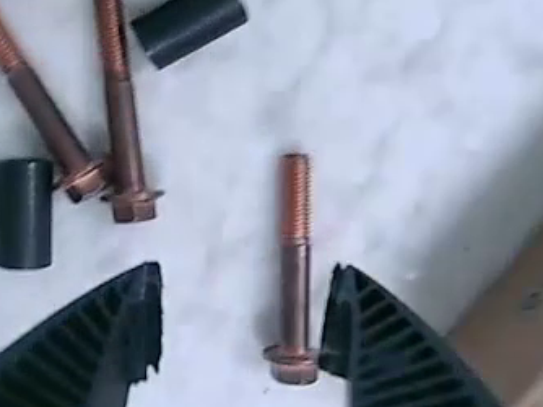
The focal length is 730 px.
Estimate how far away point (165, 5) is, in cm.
22.9
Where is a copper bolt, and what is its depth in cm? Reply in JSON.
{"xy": [291, 357], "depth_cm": 23.7}
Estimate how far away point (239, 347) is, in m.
0.251
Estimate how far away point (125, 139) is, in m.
0.236
